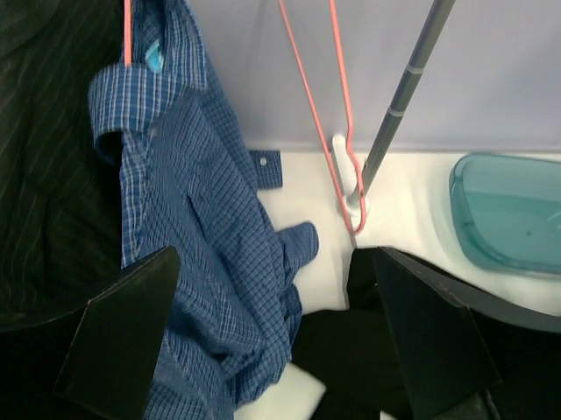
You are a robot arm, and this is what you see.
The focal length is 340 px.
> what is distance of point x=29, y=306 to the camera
I'd estimate 23.6 cm.
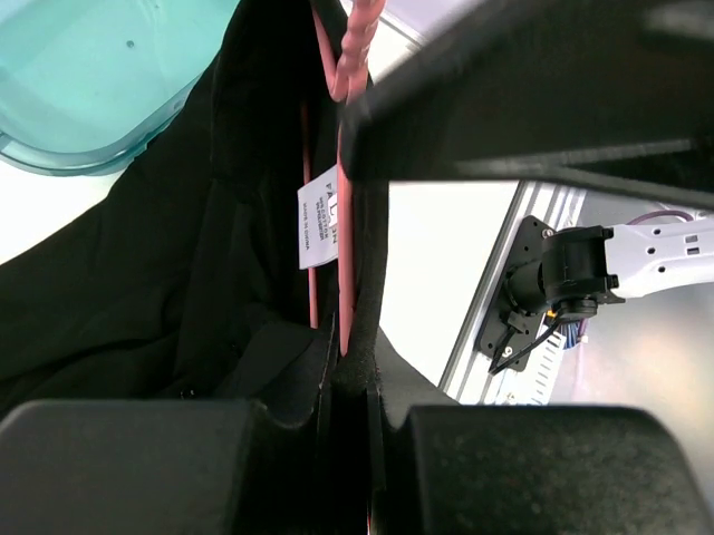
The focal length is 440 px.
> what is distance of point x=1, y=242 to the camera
I'd estimate 39.8 cm.
